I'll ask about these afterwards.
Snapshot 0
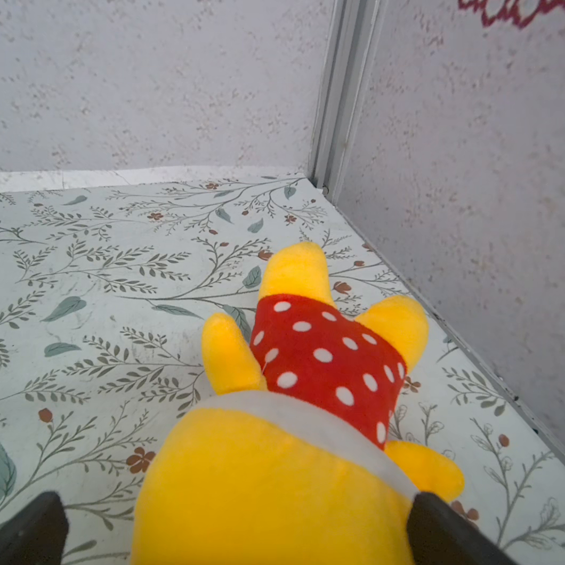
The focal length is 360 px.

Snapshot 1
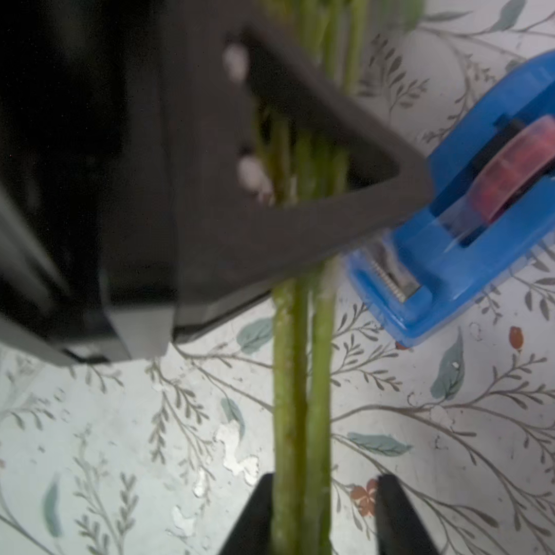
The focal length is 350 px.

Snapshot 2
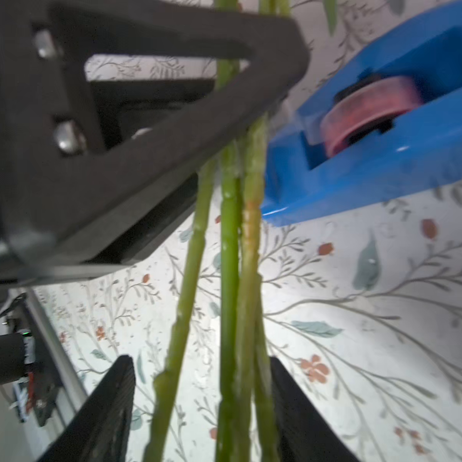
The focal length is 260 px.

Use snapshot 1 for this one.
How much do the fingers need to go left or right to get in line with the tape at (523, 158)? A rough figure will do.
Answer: right: 7 centimeters
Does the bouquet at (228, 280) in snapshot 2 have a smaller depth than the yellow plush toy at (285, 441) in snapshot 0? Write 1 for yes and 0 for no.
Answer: 1
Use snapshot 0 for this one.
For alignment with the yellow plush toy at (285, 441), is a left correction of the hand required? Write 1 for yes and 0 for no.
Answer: 0
